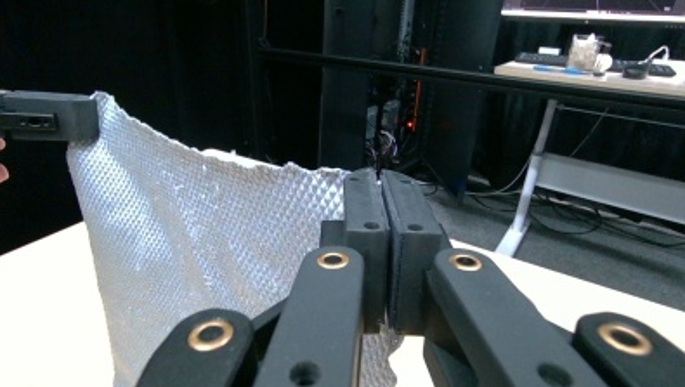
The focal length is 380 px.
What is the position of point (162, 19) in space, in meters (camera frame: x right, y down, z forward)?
(-0.571, -0.551, 1.187)

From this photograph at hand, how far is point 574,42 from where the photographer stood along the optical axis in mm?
1042

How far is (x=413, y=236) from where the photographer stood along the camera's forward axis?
7.6 cm

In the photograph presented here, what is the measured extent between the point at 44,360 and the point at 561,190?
1628 millimetres

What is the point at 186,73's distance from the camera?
51.50 inches

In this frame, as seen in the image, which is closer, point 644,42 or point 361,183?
point 361,183

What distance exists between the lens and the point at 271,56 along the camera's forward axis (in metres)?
1.38

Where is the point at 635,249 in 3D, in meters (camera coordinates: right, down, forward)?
(1.225, 0.232, 1.552)

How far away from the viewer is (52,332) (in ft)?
1.20

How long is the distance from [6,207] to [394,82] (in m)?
1.60

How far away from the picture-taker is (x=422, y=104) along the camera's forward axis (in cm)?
198.4

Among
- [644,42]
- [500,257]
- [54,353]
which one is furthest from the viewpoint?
[644,42]

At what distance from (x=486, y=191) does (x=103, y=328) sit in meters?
1.88

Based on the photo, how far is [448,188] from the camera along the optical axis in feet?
5.62

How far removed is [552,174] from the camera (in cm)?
149.1

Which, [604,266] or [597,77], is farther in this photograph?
[604,266]

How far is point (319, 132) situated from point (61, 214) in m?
0.90

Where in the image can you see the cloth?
(195,233)
